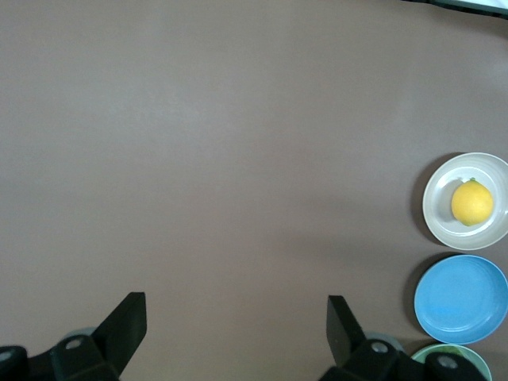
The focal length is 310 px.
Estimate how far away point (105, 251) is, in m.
0.638
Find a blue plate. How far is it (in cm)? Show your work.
Location: (461, 297)
Opposite edges: (461, 255), (461, 344)
Size in pixels = 344 - 255 = 89 px
Physical size ≈ 19.5 cm
Depth = focal length × physical size / size in pixels = 310 × 19.5 / 89 = 67.9 cm
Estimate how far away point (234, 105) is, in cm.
60.8
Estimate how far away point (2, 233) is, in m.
0.633
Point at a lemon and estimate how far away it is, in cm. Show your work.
Location: (471, 200)
Opposite edges: (459, 221), (484, 186)
Size in pixels = √((484 - 459)² + (221 - 186)²) = 43 px
Physical size ≈ 7.8 cm
Depth = focal length × physical size / size in pixels = 310 × 7.8 / 43 = 56.2 cm
